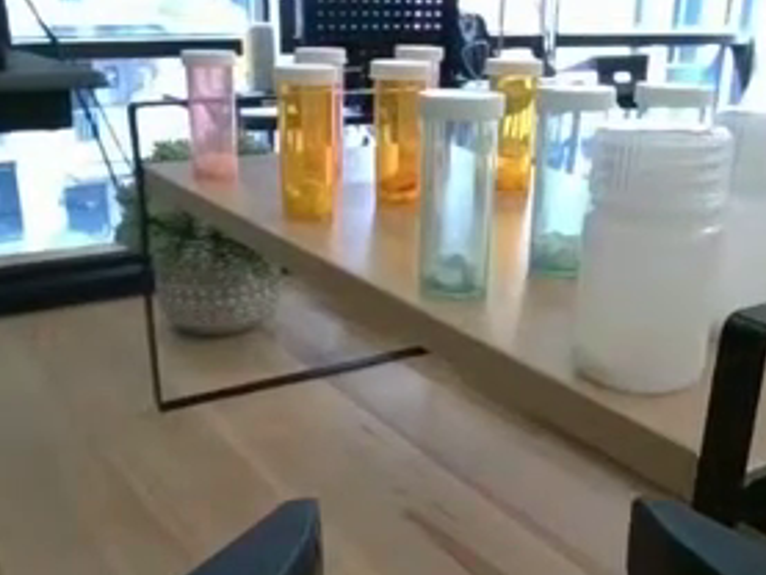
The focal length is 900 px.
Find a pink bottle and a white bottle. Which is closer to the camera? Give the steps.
Pink bottle: pixel (206, 62), depth ≈ 43.8 cm
White bottle: pixel (659, 172), depth ≈ 19.9 cm
Comparison: 19.9 < 43.8
Closer to the camera: white bottle
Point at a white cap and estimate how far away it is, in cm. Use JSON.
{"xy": [446, 103], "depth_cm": 26.1}
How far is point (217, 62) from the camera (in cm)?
43.9
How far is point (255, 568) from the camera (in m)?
0.084
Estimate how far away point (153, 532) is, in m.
0.422
